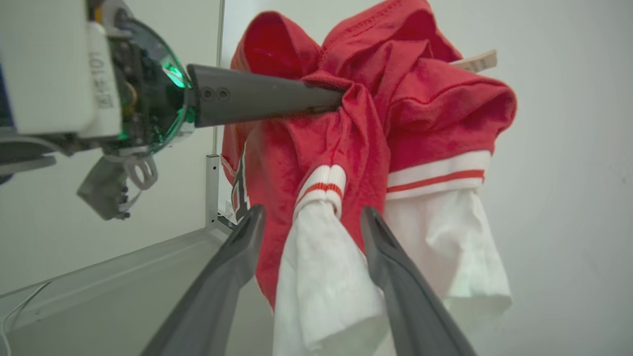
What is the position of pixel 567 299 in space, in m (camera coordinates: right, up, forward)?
(0.415, -0.170, 0.374)

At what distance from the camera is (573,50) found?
0.321 m

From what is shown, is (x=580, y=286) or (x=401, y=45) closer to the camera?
(x=401, y=45)

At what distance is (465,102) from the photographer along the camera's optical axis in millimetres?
106

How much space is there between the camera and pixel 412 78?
0.117 meters

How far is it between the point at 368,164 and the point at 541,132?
1.333ft

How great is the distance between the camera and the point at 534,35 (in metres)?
0.341

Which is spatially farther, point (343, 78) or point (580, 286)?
point (580, 286)

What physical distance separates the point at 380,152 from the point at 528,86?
1.325 feet

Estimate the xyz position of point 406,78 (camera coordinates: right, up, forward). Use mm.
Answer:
(44, 58, 117)

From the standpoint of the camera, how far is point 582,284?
36.6 centimetres

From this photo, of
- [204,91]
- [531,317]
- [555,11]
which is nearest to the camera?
[204,91]

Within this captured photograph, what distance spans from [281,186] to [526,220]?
17.72 inches

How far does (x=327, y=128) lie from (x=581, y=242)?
19.29 inches

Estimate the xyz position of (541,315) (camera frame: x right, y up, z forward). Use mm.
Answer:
(386, -203, 394)

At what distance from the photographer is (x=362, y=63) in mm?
120

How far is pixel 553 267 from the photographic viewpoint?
0.378 m

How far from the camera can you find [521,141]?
0.371 metres

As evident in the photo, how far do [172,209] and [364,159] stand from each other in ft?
2.195

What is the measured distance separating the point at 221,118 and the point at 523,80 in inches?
18.36

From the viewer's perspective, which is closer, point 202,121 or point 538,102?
point 202,121

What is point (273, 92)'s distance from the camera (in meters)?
0.103

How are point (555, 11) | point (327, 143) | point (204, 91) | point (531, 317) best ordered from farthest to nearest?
point (531, 317) > point (555, 11) > point (327, 143) > point (204, 91)
